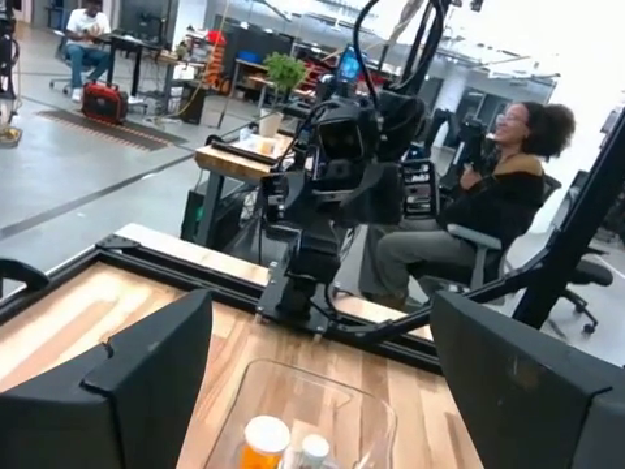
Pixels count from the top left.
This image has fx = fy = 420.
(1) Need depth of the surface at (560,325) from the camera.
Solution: Estimated at 3.09 meters.
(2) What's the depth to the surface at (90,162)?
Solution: 3.56 meters from the camera.
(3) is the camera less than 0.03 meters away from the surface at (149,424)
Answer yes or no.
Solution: No.
